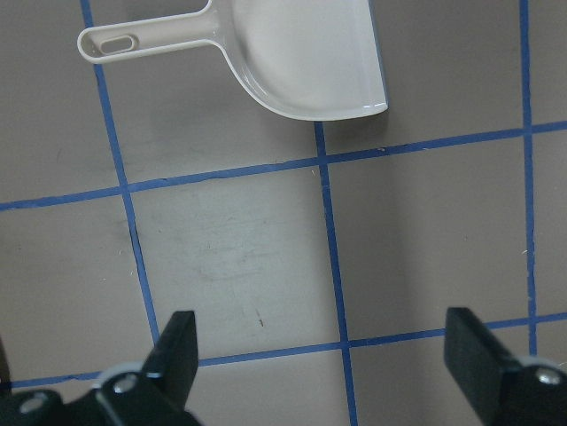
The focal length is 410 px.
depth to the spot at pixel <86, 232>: 503 mm
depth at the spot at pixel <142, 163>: 487 mm
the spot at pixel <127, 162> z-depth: 487 mm
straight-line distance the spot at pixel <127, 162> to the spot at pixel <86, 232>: 101 mm
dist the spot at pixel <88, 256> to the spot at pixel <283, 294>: 244 mm
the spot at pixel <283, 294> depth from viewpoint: 517 mm
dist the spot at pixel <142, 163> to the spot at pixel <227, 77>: 141 mm
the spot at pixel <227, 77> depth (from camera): 469 mm
